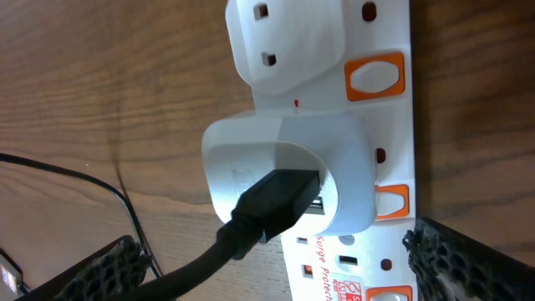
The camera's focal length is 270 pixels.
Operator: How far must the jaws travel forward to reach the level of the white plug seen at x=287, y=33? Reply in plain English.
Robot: Counting only the direction the gripper points, the white plug seen at x=287, y=33 is ahead of the jaw tips by 43 millimeters.
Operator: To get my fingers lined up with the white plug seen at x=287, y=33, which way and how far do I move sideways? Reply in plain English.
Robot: The lateral move that lines the hand up with the white plug seen at x=287, y=33 is 9 millimeters to the right.
